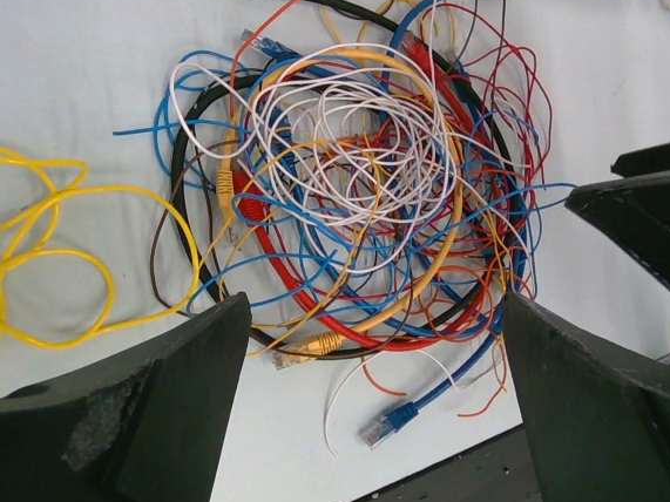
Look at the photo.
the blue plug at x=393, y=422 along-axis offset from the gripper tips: 2.9 cm.
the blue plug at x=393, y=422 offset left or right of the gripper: Right by 1.2 cm.
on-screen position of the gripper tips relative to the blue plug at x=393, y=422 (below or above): Above.
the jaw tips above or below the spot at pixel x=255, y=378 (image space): Above.
